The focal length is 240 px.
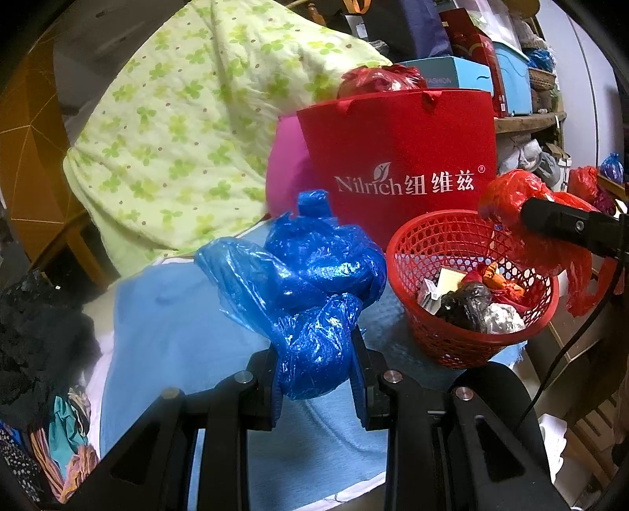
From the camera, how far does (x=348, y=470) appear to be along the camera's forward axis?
0.227 meters

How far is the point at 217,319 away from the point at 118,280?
2.439 feet

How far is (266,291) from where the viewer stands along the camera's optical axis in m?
0.096

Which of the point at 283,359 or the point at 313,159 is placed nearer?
the point at 283,359

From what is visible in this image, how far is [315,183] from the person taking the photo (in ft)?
1.758

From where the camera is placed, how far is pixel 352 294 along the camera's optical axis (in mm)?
115

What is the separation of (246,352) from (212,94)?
1078mm

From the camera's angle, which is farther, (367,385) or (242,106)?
(242,106)

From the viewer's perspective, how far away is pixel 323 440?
257 mm

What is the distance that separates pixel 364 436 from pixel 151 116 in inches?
51.85

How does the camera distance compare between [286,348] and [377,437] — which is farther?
[377,437]

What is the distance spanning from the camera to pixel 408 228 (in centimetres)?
32.3

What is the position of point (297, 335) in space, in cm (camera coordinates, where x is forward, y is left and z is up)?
(9.5, 0.6, -2.7)

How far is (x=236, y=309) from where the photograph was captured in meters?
0.096

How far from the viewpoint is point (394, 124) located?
290mm

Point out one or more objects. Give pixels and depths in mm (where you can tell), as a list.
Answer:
- green floral quilt (189, 130): 850 mm
- pink bag (285, 169): 604 mm
- crumpled blue plastic bag (311, 283): 105 mm
- blue cloth (165, 338): 516 mm
- red mesh basket (452, 346)
- red Nilrich paper bag (401, 157): 328 mm

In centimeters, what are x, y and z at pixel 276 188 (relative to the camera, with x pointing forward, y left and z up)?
(65.3, 10.5, 22.7)

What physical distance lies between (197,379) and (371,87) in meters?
0.709
